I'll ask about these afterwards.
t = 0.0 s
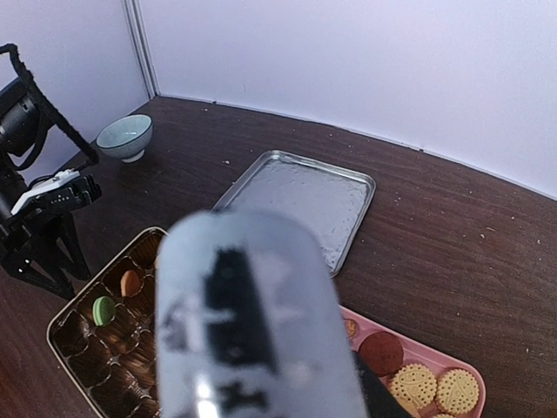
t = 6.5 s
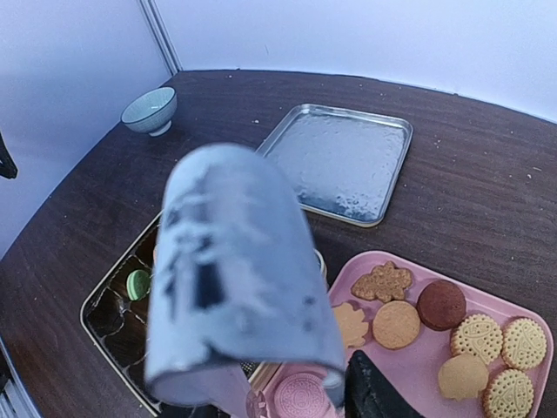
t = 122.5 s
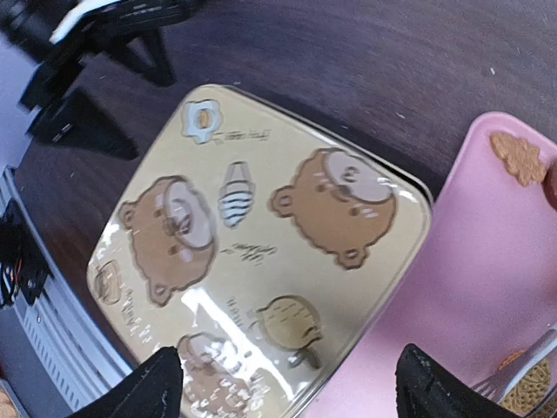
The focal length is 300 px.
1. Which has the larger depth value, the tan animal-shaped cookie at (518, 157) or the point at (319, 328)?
the tan animal-shaped cookie at (518, 157)
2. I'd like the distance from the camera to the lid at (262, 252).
158 mm
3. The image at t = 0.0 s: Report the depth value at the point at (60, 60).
465 mm
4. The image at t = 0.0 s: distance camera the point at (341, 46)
456 mm
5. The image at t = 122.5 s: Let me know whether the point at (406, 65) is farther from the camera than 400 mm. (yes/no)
no
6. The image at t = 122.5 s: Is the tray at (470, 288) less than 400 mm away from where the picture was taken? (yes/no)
yes
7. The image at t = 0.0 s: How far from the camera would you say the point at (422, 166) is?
459 mm
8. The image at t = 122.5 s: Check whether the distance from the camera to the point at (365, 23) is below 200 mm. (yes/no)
no
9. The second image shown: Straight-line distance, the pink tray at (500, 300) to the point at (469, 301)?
31 mm
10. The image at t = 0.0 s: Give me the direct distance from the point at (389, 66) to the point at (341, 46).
90 mm
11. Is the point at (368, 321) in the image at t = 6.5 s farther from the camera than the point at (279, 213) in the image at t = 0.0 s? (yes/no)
no
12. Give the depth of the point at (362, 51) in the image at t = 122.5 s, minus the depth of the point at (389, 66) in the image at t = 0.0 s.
-194 mm
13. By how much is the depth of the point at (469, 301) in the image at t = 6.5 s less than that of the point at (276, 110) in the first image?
400 mm
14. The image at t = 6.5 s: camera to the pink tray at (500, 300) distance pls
204 mm
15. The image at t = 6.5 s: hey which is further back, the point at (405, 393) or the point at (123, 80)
the point at (123, 80)
